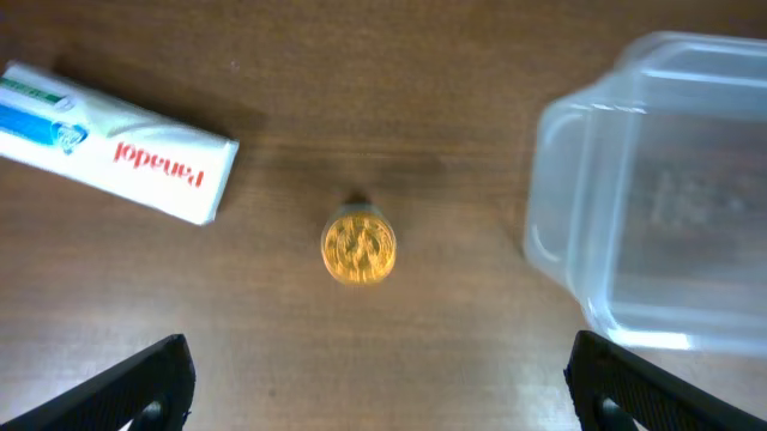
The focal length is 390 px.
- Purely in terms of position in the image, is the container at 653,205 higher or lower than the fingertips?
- higher
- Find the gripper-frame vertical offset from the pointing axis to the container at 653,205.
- 39 mm down
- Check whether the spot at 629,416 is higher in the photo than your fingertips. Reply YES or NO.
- NO
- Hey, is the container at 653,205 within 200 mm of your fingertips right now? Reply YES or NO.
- NO
